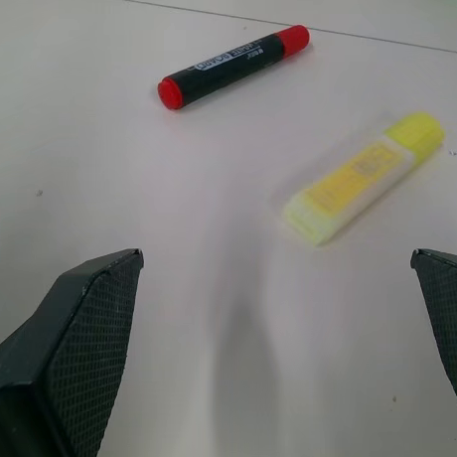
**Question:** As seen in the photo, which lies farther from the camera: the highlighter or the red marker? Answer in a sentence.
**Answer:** Of the highlighter and the red marker, the one farther from the camera is the red marker.

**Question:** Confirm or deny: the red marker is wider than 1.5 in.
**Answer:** nope

